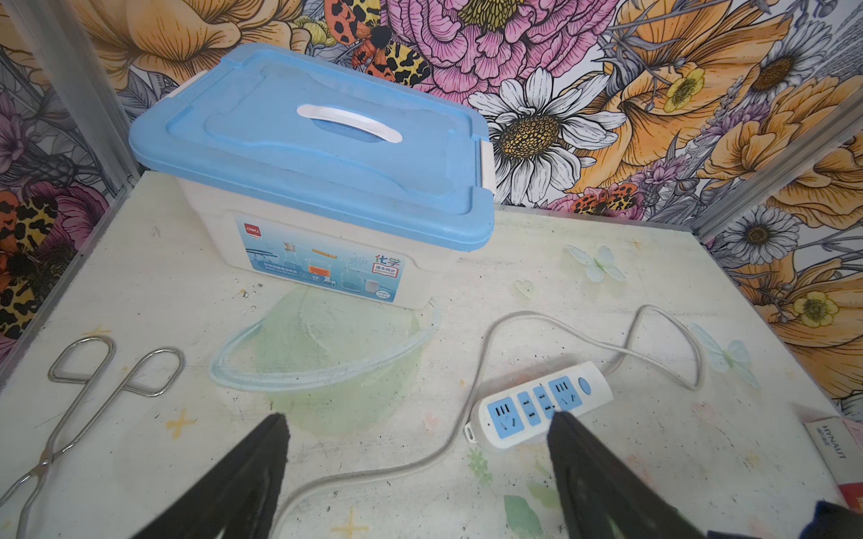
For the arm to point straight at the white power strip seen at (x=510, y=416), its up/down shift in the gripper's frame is 211 mm down.
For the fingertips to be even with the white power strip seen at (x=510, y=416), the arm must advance 166 mm.
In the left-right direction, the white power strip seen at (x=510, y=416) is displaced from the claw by 99 mm right.
